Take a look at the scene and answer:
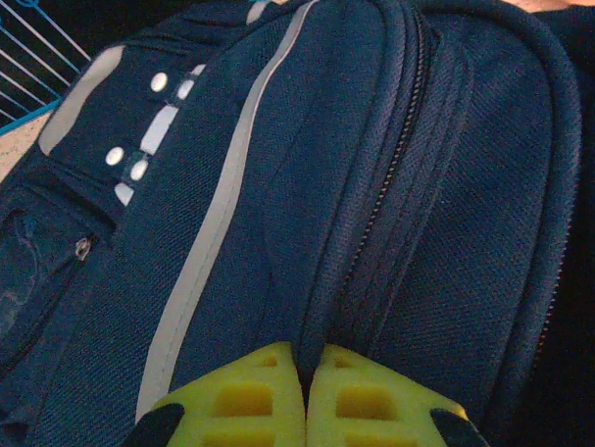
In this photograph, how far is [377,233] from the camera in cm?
8.5

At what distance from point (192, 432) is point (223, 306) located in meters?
0.057

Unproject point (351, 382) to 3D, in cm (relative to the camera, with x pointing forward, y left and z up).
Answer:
(7.1, -1.0, -3.0)

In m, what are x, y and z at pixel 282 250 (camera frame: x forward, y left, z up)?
(0.097, 0.004, -0.007)

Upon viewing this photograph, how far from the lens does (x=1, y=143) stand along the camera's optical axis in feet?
1.324

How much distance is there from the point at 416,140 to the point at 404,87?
1.2 cm

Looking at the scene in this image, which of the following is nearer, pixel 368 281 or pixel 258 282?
pixel 368 281

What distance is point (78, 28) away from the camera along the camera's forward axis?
35.8cm

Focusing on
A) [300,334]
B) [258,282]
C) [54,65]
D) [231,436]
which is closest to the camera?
[231,436]

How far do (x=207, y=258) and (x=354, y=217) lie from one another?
0.187 feet

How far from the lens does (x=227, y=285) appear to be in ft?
0.377

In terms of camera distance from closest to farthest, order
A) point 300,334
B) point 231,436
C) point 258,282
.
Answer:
point 231,436 → point 300,334 → point 258,282

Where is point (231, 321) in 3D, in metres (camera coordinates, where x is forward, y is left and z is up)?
(0.111, 0.019, -0.028)

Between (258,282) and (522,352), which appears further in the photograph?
(258,282)

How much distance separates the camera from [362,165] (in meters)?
0.082

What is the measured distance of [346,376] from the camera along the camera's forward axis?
73 millimetres

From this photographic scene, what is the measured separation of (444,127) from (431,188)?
0.014 metres

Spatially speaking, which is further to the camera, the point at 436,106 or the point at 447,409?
the point at 436,106

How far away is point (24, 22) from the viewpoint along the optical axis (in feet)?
1.102

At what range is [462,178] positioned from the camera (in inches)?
3.70

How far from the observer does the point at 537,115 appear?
0.094 meters

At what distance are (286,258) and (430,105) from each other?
0.049 metres

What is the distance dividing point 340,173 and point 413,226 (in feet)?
0.067
